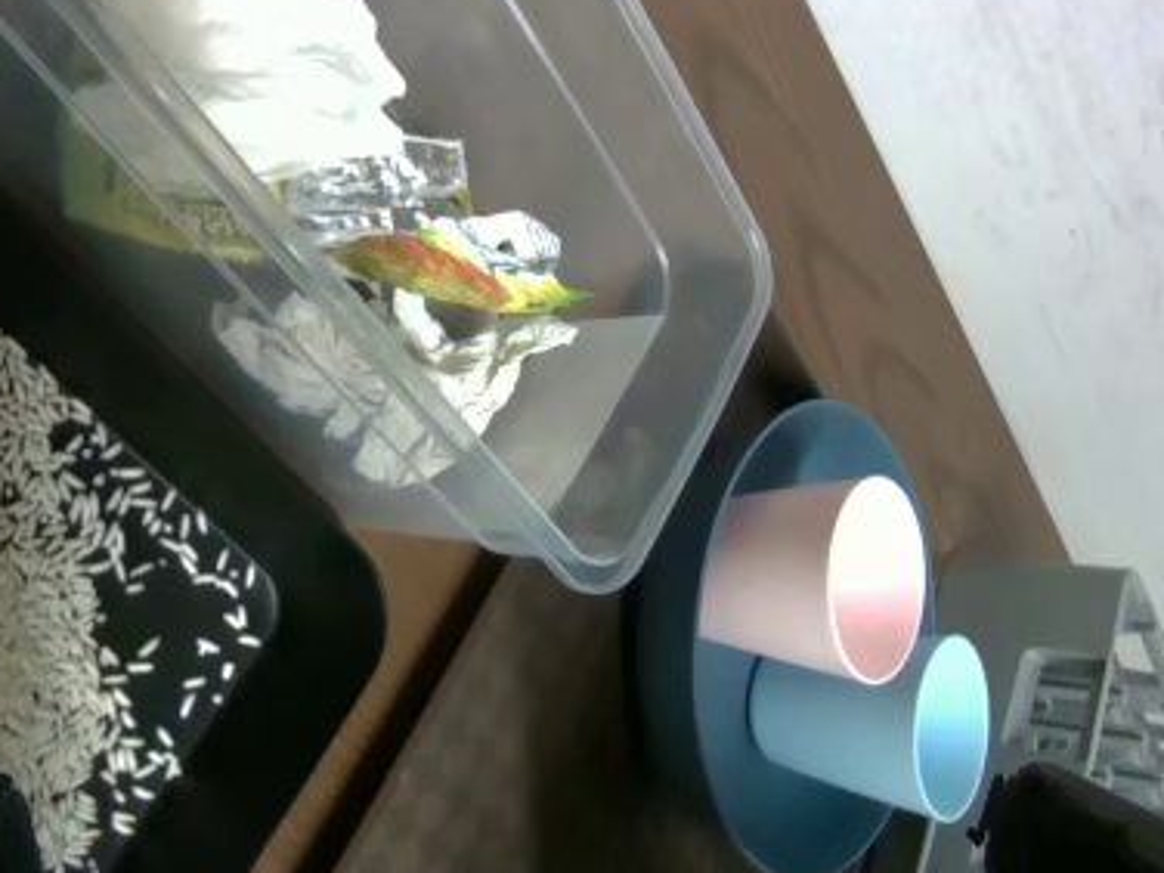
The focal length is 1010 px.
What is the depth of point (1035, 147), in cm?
53.5
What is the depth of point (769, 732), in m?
0.45
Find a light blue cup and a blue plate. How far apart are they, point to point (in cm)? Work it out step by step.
Light blue cup: pixel (890, 741), depth: about 39.7 cm
Blue plate: pixel (800, 825), depth: about 44.5 cm
Gap in the image plane: about 5.4 cm
Depth gap = 44.5 - 39.7 = 4.8 cm
Total distance = sqrt(gap in the image plane^2 + depth gap^2) = sqrt(5.4^2 + 4.8^2) = 7.2 cm
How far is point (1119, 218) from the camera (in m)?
0.55
